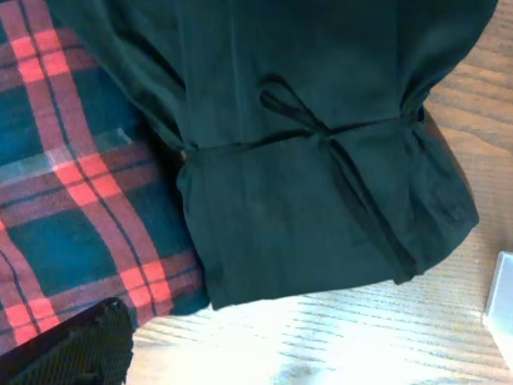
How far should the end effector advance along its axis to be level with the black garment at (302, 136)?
17.1 cm
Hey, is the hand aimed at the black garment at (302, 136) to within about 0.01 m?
no
